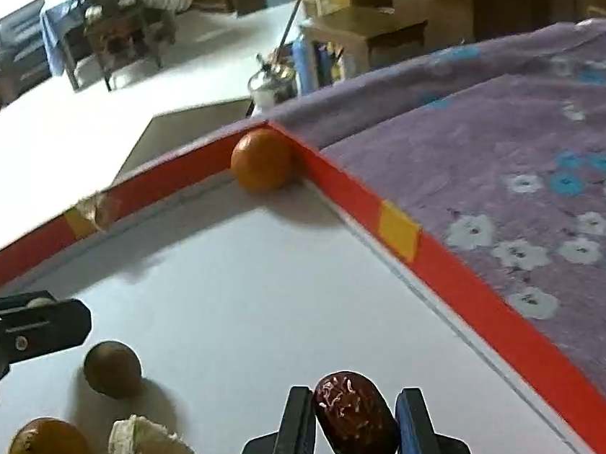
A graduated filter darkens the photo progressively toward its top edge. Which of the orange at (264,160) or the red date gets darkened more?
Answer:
the orange
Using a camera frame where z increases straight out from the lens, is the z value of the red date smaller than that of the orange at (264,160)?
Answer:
yes
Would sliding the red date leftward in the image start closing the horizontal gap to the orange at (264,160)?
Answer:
yes
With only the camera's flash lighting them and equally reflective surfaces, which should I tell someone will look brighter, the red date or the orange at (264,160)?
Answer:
the red date
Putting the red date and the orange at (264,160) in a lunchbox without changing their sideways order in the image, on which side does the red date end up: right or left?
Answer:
right
